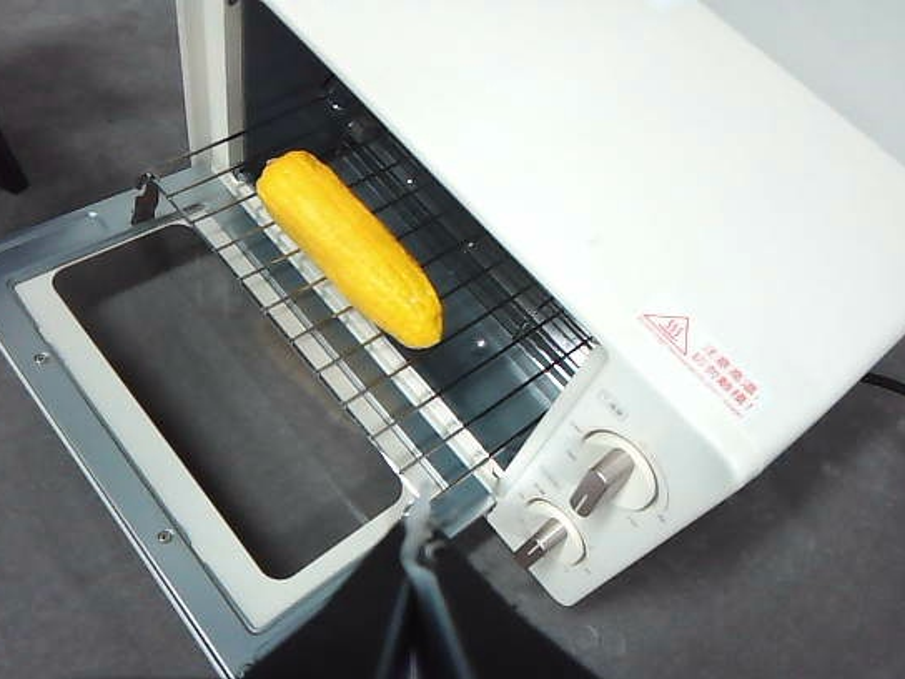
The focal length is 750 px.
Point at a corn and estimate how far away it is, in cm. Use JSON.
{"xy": [348, 247], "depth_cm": 38.1}
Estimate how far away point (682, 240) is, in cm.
30.0
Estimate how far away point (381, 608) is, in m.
0.096
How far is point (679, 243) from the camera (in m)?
0.299
